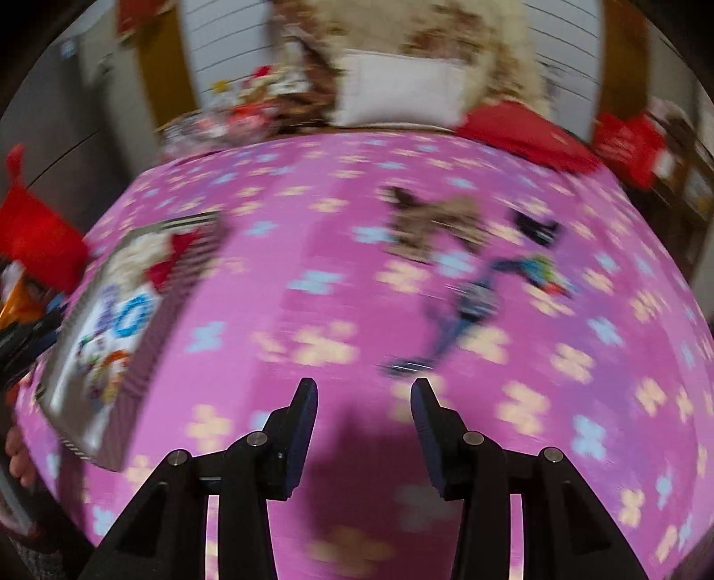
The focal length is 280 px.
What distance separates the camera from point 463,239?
278 millimetres

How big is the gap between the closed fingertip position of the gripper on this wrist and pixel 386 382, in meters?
0.07

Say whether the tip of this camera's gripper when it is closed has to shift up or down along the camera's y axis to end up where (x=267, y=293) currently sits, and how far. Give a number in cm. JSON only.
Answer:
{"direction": "up", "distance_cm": 5.9}

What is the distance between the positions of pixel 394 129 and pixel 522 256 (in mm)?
667

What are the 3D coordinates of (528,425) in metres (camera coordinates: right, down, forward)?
(0.123, 0.080, 0.163)

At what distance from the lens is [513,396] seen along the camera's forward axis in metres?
0.18

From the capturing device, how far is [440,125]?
2.186ft

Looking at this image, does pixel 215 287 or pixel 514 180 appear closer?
pixel 215 287

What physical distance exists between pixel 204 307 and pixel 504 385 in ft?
0.95

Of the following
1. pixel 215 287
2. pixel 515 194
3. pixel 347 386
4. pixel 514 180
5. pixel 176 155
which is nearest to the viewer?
pixel 347 386

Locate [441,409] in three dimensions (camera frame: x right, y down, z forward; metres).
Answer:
(0.030, 0.034, 0.093)

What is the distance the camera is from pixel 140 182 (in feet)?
1.78

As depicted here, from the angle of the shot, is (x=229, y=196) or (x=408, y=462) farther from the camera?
(x=229, y=196)

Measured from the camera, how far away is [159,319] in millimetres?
216

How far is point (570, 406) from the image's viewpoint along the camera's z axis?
6.47 inches

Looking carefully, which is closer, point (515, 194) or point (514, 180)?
point (515, 194)

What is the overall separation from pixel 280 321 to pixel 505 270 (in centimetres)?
23.0

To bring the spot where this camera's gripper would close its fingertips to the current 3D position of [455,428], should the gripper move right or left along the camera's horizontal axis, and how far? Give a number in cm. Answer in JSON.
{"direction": "right", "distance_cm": 3.1}

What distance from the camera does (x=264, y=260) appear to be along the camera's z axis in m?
0.29

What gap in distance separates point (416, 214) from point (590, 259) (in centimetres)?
24.8

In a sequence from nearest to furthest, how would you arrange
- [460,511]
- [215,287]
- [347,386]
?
[460,511]
[347,386]
[215,287]

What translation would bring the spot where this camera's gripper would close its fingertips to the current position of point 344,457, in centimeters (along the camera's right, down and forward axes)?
(-1.1, 5.7, 3.6)

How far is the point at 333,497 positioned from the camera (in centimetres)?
14.8

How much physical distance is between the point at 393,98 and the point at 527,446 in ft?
3.00

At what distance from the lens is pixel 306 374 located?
0.20 metres

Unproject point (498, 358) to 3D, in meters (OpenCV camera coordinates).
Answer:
(0.111, 0.034, 0.198)

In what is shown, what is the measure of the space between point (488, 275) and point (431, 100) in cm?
74.9
